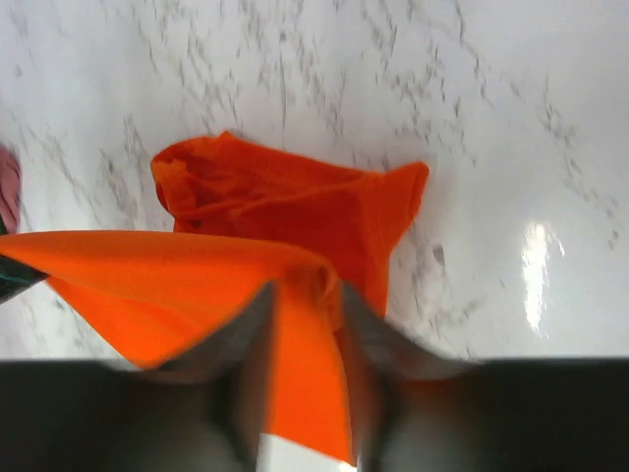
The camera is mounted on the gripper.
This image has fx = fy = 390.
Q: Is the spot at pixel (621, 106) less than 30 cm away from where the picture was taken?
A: Yep.
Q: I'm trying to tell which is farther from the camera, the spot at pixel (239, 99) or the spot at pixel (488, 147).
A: Looks like the spot at pixel (239, 99).
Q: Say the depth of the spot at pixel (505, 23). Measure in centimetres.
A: The camera is 20.7 cm from the spot at pixel (505, 23).
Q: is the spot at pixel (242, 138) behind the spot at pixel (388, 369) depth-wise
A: Yep.
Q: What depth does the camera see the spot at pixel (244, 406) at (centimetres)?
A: 7.1 cm.
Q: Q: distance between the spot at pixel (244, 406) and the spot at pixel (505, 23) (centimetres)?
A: 23.3 cm or so.
